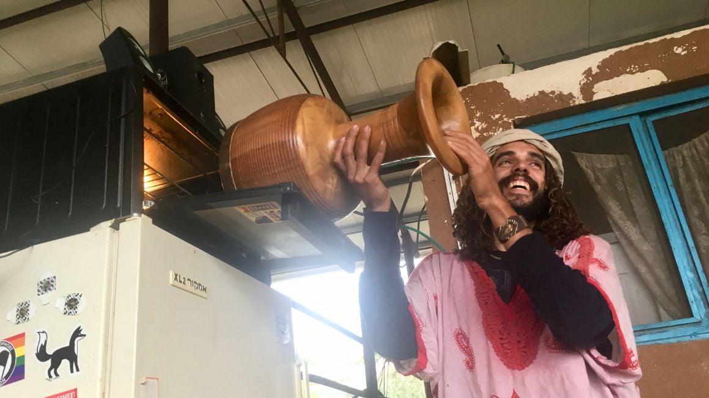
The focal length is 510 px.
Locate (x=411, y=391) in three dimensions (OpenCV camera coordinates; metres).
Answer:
(0.81, 2.77, 7.32)

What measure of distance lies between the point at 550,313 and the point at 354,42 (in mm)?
2074

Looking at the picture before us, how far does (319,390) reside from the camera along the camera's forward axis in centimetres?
511

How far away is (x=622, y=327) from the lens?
0.82 meters

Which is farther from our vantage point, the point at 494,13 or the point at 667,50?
the point at 494,13

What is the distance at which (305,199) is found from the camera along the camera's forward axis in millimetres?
813

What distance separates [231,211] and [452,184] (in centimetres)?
91

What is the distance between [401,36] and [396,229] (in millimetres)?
1805

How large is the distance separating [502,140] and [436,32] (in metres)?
1.56

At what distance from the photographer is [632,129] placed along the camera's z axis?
65.4 inches

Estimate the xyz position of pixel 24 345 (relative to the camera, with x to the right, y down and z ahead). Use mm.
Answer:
(-426, 189, 659)

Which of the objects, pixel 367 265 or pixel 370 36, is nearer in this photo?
pixel 367 265

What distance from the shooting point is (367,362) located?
7.00 ft

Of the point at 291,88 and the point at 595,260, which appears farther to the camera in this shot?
the point at 291,88

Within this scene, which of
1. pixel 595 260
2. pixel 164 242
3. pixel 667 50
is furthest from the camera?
pixel 667 50

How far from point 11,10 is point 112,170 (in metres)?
2.20

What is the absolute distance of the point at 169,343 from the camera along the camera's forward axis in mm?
682

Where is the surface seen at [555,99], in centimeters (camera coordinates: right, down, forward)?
(65, -32, 165)

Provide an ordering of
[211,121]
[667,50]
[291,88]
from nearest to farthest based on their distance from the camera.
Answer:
[211,121] < [667,50] < [291,88]

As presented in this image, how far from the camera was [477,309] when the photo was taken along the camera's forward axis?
103 cm

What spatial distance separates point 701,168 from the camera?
5.48 ft

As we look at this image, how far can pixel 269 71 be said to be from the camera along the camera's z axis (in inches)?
108

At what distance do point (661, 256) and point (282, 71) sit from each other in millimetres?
1981
